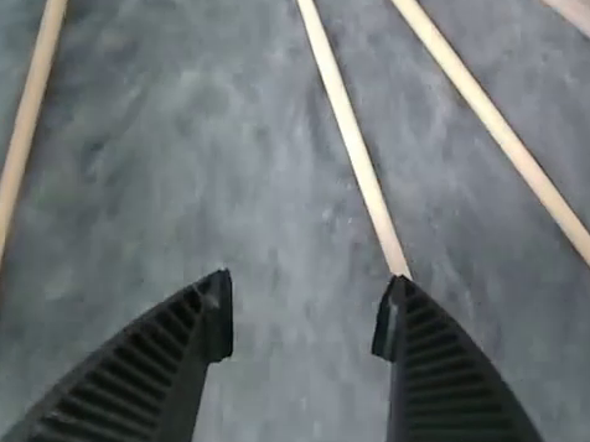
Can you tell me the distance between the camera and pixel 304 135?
0.602 ft

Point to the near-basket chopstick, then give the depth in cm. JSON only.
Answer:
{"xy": [486, 117], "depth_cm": 18.2}

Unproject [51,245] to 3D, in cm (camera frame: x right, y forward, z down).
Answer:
(-8.1, 18.4, 0.8)

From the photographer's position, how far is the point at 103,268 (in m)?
0.184

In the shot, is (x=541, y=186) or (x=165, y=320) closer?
(x=165, y=320)

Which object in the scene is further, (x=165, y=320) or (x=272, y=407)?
(x=272, y=407)

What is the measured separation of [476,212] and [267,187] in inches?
2.71

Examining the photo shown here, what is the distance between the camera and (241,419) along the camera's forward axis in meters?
0.186

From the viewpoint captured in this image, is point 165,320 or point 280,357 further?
point 280,357

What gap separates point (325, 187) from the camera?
184 mm

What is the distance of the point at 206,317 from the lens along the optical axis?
0.373 feet

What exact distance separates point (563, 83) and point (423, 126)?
0.047 meters

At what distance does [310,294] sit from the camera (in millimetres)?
185

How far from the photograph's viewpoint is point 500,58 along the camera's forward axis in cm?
18.3

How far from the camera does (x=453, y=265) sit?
18.5cm

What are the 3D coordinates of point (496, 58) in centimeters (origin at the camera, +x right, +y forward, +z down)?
(6.5, 18.3, -5.3)

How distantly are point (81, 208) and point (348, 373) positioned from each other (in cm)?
10.4

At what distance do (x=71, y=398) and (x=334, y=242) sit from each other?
0.358 ft
